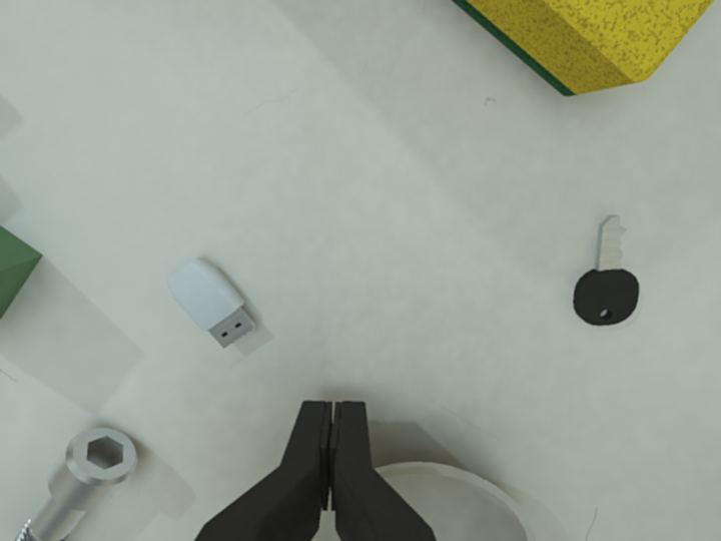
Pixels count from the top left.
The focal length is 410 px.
The approach-axis offset between the TCP and the bowl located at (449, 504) is 1.6cm.
The lateral and vertical move bringing the gripper in line with the key is 9.4cm right and 4.9cm up.
Horizontally, the plug is offset from the gripper to the left.
In my own camera frame, to point at the bowl I have to go down.
The side-to-side move that centers the gripper on the bolt is 8.6cm left.
For a straight-on approach to pixel (386, 357), shift the end effector 1.8cm right and 1.9cm up.
Centering the tool tip on the bowl calls for a sideways translation of 4.6cm right.
The along-axis distance from the fingertips to pixel (97, 182) works out to 1.5cm.
